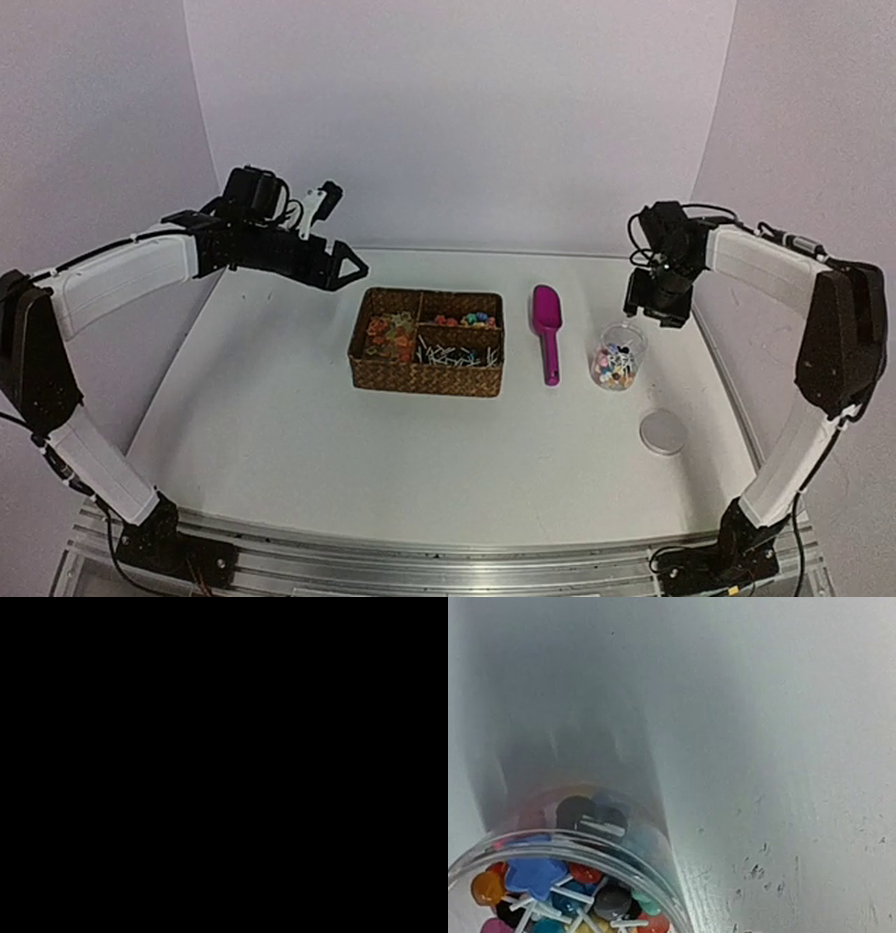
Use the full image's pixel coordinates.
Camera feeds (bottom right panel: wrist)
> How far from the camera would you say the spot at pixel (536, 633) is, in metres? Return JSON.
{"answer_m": 0.191}
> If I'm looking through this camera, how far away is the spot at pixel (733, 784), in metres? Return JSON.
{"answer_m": 0.207}
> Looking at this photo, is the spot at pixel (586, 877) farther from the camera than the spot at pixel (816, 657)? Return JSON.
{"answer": false}
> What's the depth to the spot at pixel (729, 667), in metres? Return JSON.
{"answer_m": 0.200}
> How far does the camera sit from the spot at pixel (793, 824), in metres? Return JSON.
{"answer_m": 0.212}
